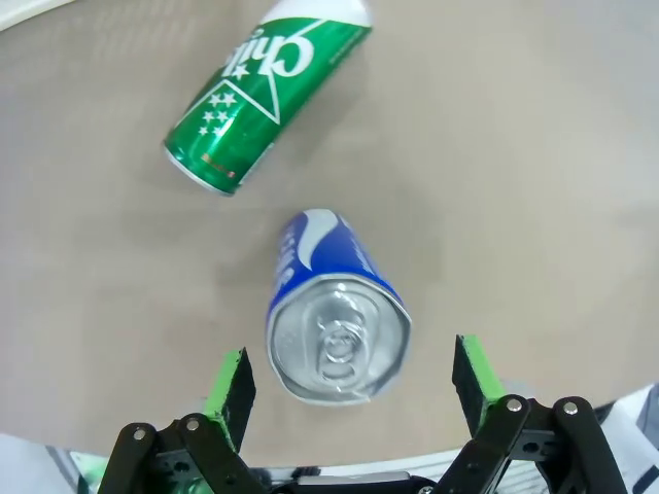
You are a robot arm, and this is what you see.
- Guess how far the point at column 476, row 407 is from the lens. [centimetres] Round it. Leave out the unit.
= 11
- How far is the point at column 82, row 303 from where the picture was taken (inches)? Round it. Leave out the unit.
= 10
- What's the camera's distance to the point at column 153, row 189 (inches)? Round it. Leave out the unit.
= 9
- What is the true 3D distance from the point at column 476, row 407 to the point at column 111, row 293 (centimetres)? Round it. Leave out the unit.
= 25
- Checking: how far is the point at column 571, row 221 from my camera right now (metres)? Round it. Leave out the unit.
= 0.27
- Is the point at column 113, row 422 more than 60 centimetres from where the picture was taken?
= No.
